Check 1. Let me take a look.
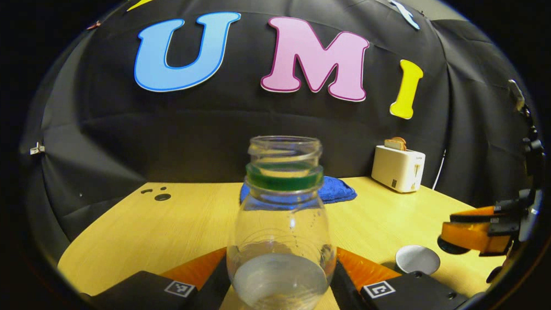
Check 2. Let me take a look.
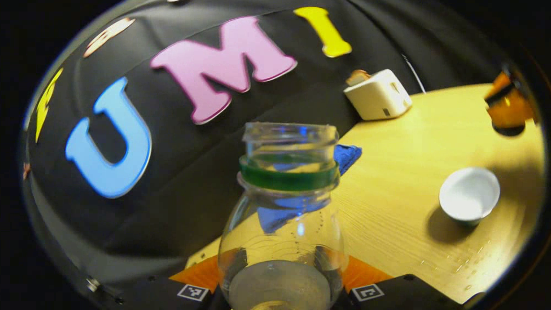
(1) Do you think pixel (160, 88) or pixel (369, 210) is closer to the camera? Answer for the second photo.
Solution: Pixel (369, 210).
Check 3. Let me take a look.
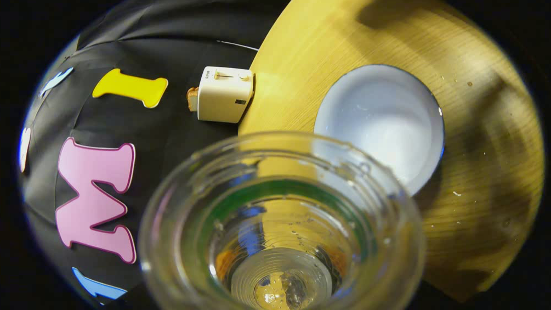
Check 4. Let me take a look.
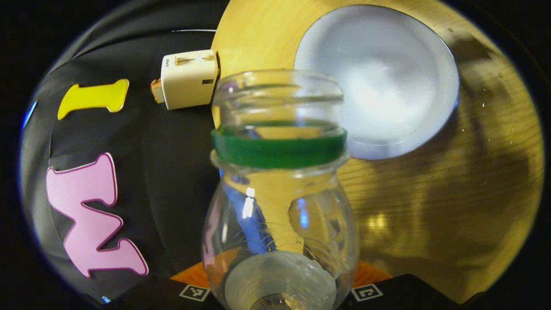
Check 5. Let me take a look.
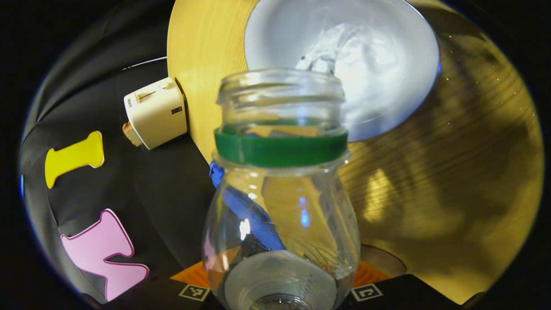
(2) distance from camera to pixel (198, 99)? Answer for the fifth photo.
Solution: 366 millimeters.
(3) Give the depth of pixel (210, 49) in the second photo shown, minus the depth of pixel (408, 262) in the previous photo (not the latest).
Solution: 312 millimeters.
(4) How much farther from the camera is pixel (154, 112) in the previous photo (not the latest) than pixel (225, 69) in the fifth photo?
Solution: 241 millimeters.
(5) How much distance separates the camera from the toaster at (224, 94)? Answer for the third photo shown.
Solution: 485 millimeters.
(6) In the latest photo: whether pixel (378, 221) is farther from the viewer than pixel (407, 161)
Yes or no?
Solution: Yes.
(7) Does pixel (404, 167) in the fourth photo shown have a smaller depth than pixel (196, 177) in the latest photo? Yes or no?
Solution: Yes.
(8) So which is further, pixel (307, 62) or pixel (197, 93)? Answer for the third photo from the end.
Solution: Pixel (197, 93).
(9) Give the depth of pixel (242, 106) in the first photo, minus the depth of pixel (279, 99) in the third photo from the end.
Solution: 128 millimeters.
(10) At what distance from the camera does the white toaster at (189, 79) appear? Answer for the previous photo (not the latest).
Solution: 405 millimeters.
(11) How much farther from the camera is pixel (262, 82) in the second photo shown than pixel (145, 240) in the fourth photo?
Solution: 191 millimeters.
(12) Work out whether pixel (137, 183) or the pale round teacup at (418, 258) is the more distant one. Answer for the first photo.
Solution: Pixel (137, 183).
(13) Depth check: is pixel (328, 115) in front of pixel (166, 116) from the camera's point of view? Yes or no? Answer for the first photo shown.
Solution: No.
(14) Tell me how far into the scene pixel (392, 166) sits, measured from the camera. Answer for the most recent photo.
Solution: 126 millimeters.
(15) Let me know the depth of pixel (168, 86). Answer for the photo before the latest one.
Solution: 389 millimeters.
